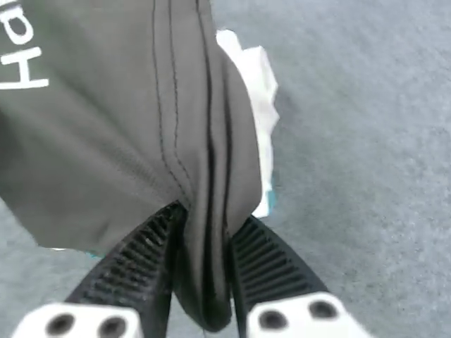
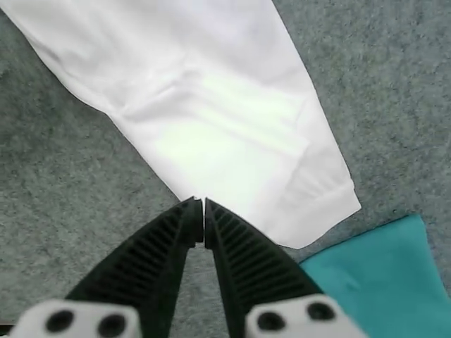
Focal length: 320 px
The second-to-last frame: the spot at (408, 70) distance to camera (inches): 12.3
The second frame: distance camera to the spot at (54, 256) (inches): 9.7
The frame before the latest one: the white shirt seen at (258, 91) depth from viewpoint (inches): 9.3
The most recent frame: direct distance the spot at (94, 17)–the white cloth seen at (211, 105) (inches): 3.5
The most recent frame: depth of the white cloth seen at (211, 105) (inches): 8.7
